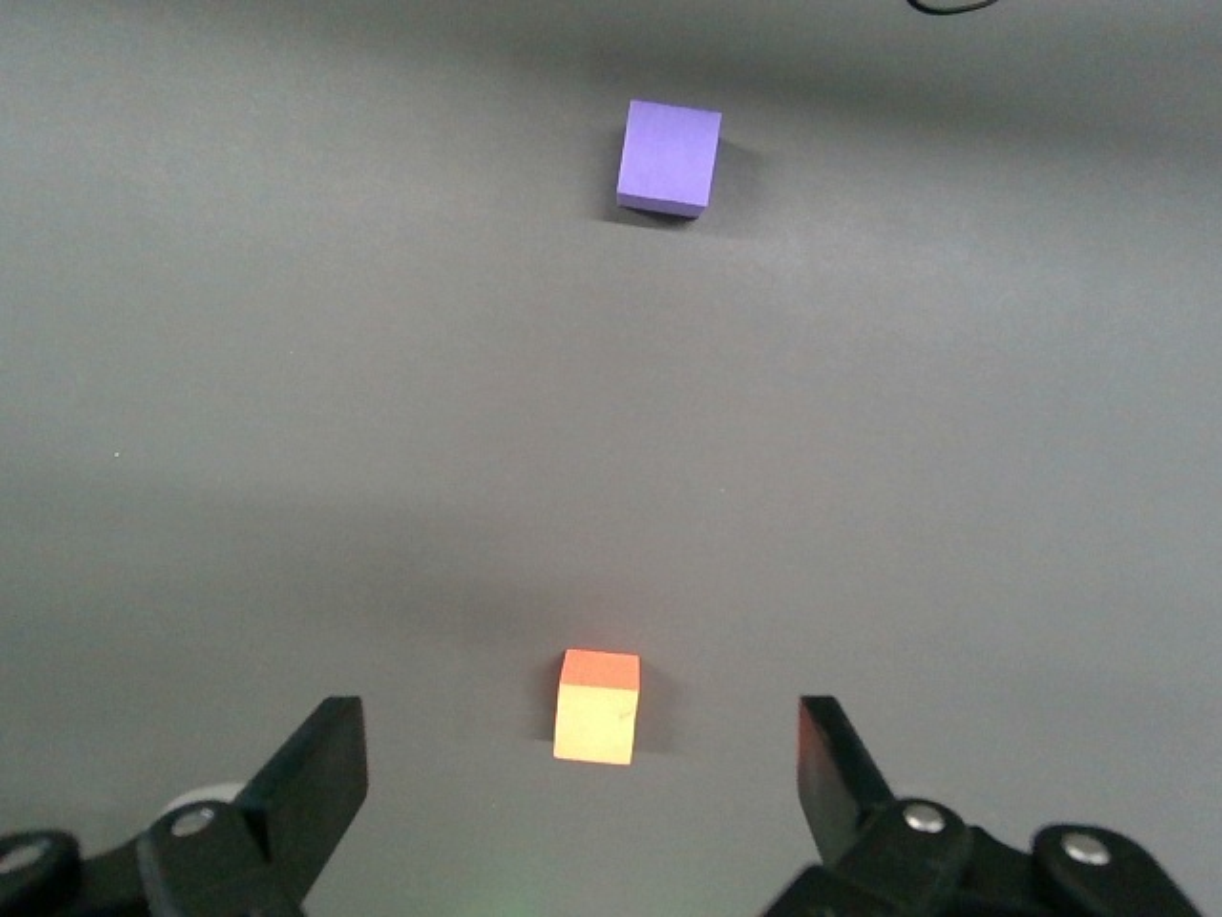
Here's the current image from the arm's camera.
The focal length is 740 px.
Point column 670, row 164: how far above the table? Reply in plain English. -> Its height is 5.9 cm.
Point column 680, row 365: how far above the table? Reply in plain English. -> Its height is 0.0 cm.
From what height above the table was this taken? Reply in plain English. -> It's 57.3 cm up.
